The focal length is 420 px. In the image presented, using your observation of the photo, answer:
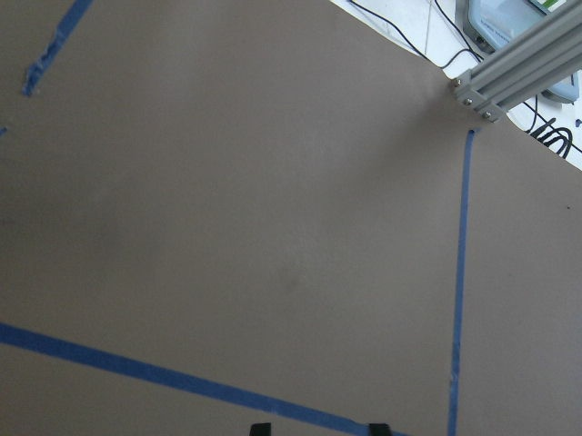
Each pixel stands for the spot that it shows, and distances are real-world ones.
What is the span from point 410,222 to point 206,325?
22.2 cm

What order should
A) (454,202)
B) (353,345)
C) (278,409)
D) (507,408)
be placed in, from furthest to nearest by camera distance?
(454,202) → (507,408) → (353,345) → (278,409)

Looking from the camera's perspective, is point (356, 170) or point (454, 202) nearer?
point (356, 170)

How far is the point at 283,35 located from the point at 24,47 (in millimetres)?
217

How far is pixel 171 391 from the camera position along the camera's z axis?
0.262 metres

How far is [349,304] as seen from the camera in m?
0.344

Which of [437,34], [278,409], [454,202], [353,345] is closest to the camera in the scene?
[278,409]

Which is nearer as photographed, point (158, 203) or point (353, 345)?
point (158, 203)

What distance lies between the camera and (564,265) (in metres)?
0.507

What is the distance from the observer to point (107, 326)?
257 mm

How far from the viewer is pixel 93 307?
10.09 inches

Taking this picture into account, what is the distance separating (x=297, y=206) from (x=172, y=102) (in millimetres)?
128

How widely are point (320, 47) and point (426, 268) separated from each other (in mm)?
240

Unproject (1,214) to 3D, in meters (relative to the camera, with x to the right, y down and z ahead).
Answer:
(-0.171, -0.003, 0.248)

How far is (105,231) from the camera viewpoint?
273mm

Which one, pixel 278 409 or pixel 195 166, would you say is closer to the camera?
pixel 278 409

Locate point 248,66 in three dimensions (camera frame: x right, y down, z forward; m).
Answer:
(-0.037, -0.135, 0.371)

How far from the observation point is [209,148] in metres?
0.328

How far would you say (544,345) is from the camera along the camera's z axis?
0.445m

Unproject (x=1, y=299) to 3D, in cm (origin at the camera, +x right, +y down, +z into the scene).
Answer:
(-16.2, 4.4, 23.6)

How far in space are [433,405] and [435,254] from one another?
13.5cm

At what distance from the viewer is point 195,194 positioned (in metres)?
0.310

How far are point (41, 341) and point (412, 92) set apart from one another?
41.7 cm
